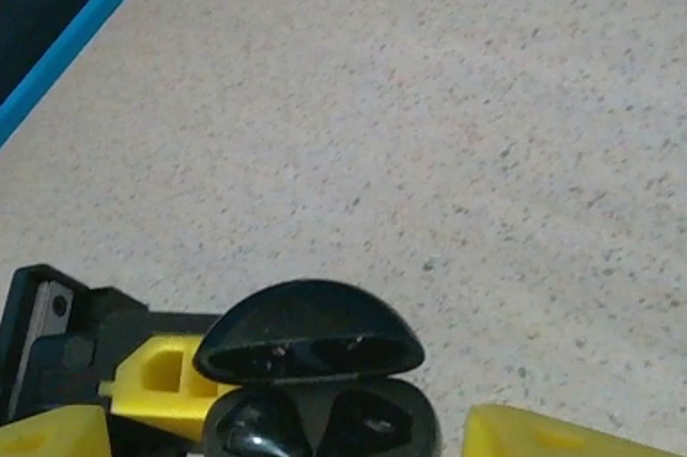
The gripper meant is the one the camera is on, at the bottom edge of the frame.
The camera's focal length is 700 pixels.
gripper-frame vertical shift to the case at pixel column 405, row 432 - Down by 3.2 centimeters.
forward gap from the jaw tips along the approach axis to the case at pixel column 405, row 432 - 3.2 centimeters.
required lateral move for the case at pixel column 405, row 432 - Right.
